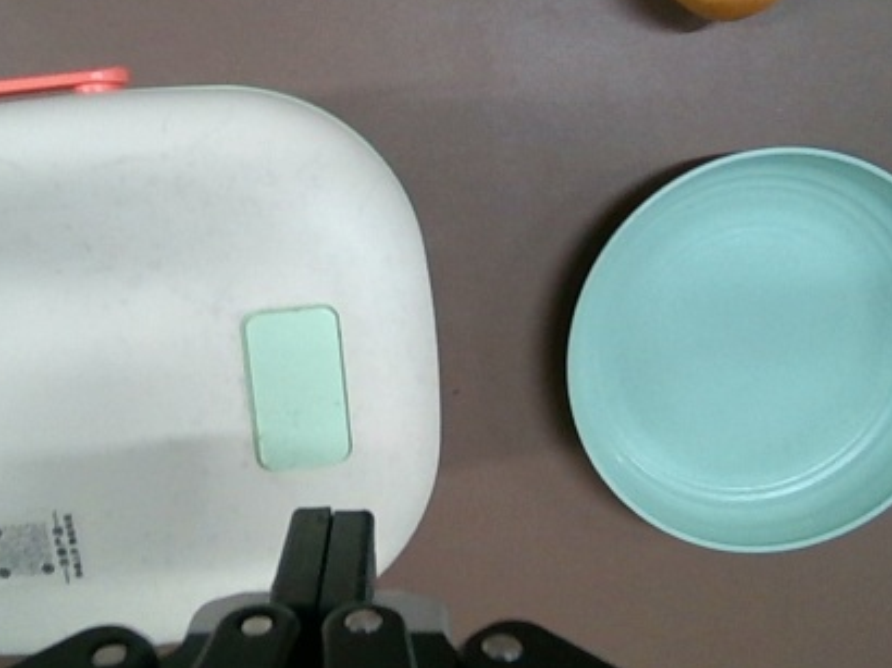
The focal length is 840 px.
> Looking from the camera, where would a wedge on the button at x=294, y=386 stop it from drifting sideways into the rice cooker, right or left?
left
> Assuming x increases rightward, does the rice cooker have a smaller x-coordinate than the image's centre pixel?
yes
> Would the button at x=294, y=386 survive a crop that discards the left half of the image?
no
